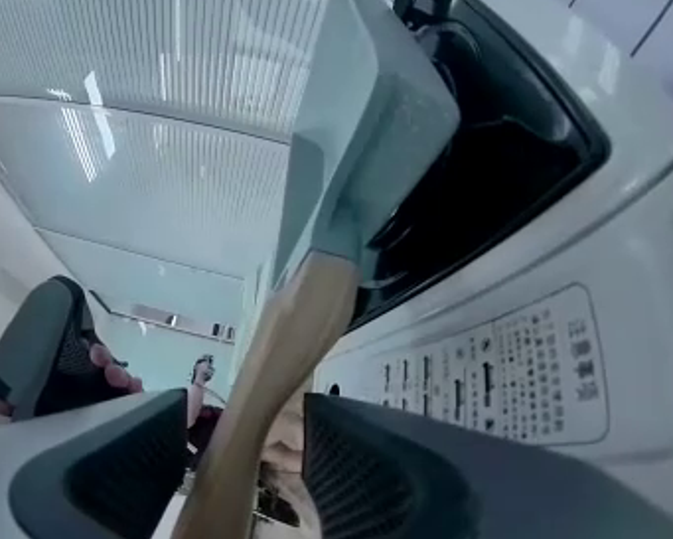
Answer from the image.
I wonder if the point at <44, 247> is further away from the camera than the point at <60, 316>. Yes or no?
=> yes
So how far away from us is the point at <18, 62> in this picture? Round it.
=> Somewhere near 47 centimetres.
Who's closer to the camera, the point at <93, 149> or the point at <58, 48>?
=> Pretty sure it's the point at <58, 48>.
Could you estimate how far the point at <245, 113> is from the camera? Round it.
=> 80 centimetres.
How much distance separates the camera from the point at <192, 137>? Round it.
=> Around 86 centimetres.
